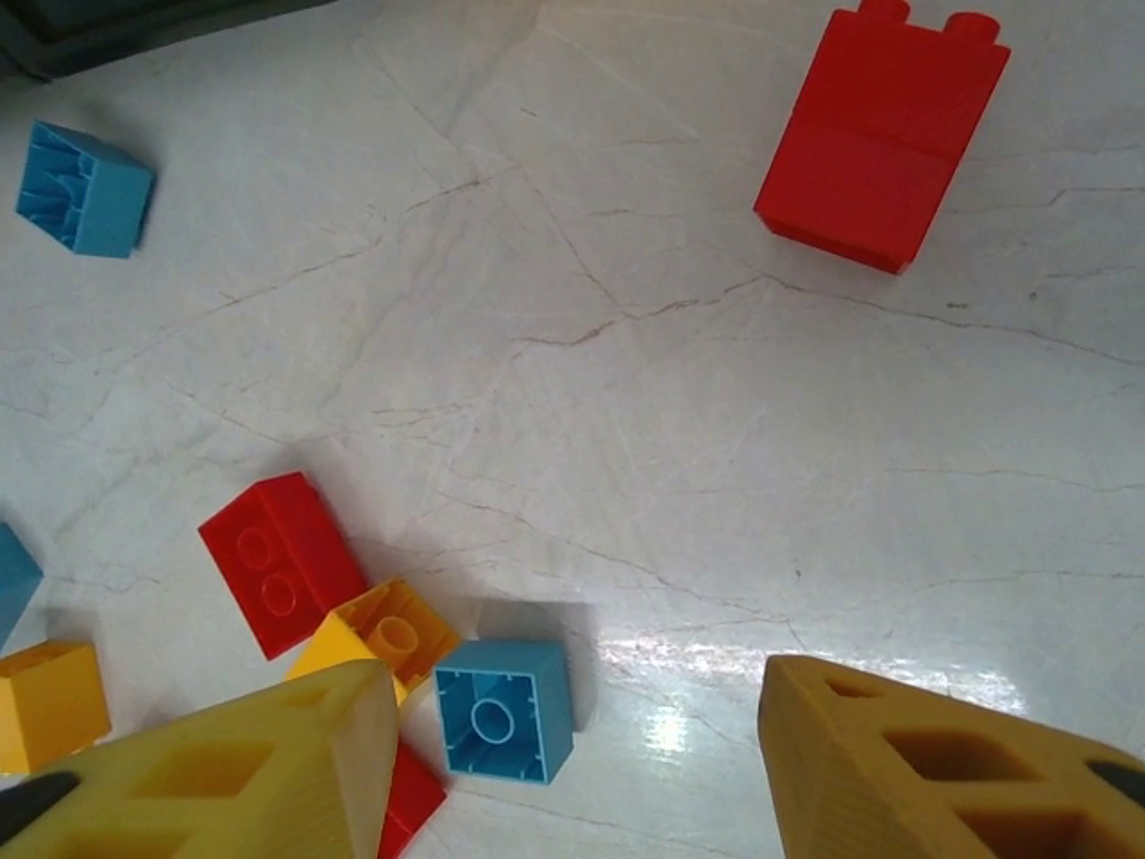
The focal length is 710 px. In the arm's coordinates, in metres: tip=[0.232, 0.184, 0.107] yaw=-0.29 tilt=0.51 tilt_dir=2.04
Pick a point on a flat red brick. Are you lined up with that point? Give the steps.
Flat red brick: pixel (278, 561)
Going straight down, the gripper lands at: (709, 533)
Gap right in the image ~ -0.127 m
Gap up in the image ~ -0.013 m
Image right, in the arm's axes = (cos(yaw), sin(yaw)) = (cos(-0.29), sin(-0.29)) = (0.958, -0.286)
Image up, in the arm's axes = (-sin(yaw), cos(yaw)) = (0.286, 0.958)
Move = gap right * image right + gap up * image up = -0.127 * (0.958, -0.286) + (-0.013) * (0.286, 0.958) = (-0.125, 0.024) m
Goal = tip + move = (0.232, 0.184) + (-0.125, 0.024) = (0.107, 0.208) m
Length of the move = sqrt((-0.125)**2 + 0.024**2) = 0.127 m
Lined up (within 0.02 m)? 0.127 >= 0.02, so no
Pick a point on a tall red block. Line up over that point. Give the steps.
Tall red block: pixel (881, 135)
Going straight down, the gripper lands at: (709, 533)
Gap right in the image ~ 0.037 m
Gap up in the image ~ 0.085 m
Image right, in the arm's axes = (cos(yaw), sin(yaw)) = (cos(-0.29), sin(-0.29)) = (0.958, -0.286)
Image up, in the arm's axes = (-sin(yaw), cos(yaw)) = (0.286, 0.958)
Move = gap right * image right + gap up * image up = 0.037 * (0.958, -0.286) + 0.085 * (0.286, 0.958) = (0.060, 0.071) m
Goal = tip + move = (0.232, 0.184) + (0.060, 0.071) = (0.292, 0.255) m
Length of the move = sqrt(0.060**2 + 0.071**2) = 0.093 m
Lined up already (within 0.02 m)? 0.093 >= 0.02, so no
